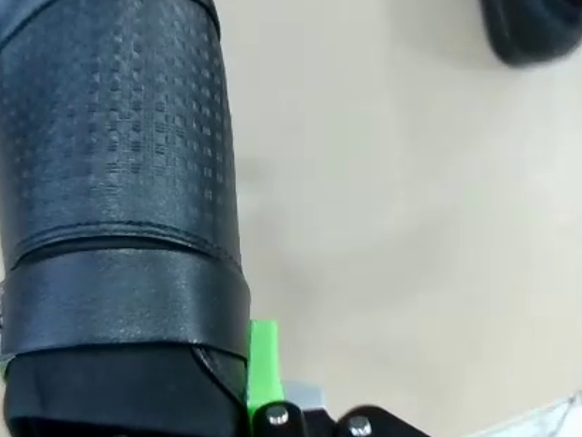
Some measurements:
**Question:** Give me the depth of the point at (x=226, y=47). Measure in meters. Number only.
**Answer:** 0.348

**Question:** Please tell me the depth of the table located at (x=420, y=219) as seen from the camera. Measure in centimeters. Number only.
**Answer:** 39.2

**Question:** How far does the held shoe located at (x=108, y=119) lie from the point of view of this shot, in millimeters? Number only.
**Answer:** 109

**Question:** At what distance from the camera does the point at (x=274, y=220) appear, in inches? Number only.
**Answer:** 14.2

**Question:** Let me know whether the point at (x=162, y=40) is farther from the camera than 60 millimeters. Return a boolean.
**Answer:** True

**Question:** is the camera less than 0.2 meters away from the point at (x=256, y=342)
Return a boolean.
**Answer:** True

